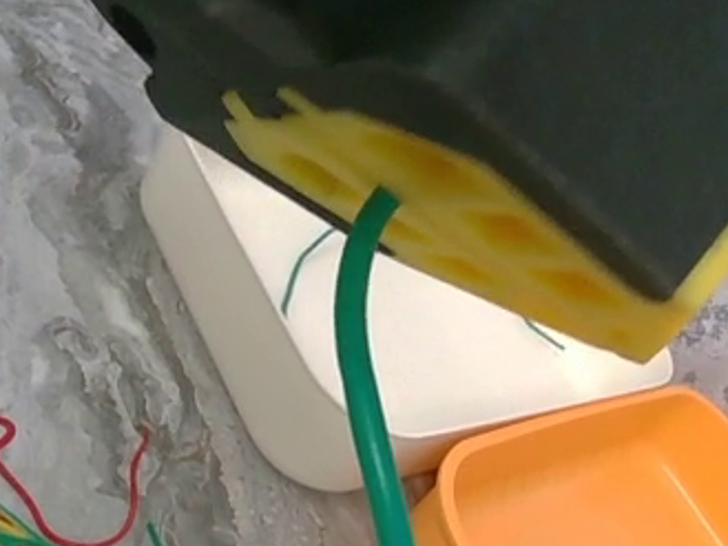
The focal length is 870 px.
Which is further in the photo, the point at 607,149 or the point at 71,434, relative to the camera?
the point at 71,434

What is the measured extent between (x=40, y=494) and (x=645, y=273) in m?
0.356

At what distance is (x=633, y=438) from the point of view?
25.02 inches

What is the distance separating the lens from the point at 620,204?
6.9 cm

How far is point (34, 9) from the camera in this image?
61.2cm

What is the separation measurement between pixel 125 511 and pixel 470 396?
0.269 m

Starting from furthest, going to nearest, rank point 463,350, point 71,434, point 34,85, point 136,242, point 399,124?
1. point 463,350
2. point 34,85
3. point 136,242
4. point 71,434
5. point 399,124

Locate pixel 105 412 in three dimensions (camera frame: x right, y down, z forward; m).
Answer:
(-0.125, 0.068, 0.422)

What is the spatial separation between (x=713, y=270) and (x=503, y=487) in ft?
1.524

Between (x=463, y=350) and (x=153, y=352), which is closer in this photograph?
(x=153, y=352)

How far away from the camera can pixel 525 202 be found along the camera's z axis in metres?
0.067

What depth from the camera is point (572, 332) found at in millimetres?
101

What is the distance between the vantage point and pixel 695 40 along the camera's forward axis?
2.76 inches

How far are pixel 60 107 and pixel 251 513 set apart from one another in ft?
0.953

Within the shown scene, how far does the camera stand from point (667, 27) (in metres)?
0.068

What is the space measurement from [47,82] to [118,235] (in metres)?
0.127

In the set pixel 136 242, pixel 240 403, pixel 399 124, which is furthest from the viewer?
pixel 136 242

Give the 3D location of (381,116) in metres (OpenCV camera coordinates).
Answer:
(0.001, -0.012, 0.066)

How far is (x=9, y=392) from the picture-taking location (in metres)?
0.401

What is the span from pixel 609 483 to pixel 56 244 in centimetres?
40.6

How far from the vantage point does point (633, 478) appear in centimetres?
63.3

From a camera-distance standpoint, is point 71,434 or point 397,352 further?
point 397,352

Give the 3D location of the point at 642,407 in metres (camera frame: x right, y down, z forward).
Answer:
(0.196, 0.095, 0.591)
